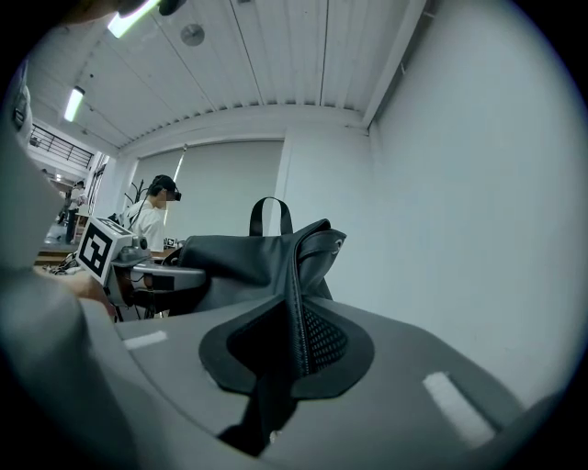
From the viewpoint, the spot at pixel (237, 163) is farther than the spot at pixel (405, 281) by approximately 0.92 metres.
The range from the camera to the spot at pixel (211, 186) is 1.76 metres.
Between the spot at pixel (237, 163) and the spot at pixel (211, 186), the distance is 0.49 metres.
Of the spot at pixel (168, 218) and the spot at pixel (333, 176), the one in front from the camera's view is the spot at pixel (333, 176).
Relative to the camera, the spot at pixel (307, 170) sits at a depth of 1.50 metres.
